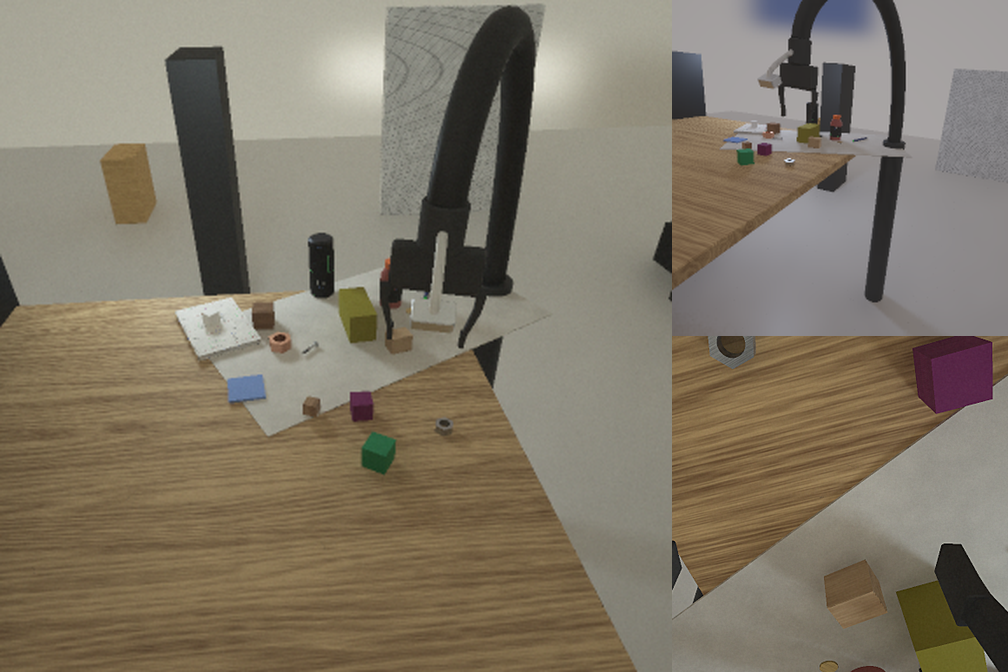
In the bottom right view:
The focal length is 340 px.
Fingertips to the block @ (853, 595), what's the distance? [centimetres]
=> 16.1
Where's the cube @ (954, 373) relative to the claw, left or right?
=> right
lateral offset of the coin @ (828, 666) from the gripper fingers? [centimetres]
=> right: 2.2
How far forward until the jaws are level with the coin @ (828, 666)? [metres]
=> 0.116
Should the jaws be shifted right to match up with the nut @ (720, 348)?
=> No.
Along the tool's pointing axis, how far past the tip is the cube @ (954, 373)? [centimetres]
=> 9.3
